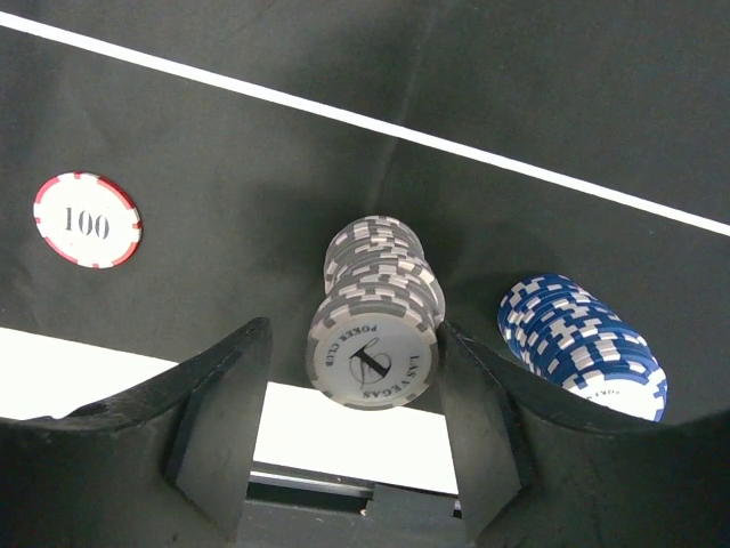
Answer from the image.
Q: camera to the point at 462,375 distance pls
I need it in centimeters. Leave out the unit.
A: 11.1
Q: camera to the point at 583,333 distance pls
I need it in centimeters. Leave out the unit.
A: 15.8
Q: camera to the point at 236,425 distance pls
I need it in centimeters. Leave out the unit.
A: 10.6
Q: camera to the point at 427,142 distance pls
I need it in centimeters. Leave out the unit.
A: 17.1
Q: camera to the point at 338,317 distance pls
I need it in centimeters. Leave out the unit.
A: 12.5
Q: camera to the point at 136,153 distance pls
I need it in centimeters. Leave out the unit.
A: 16.9
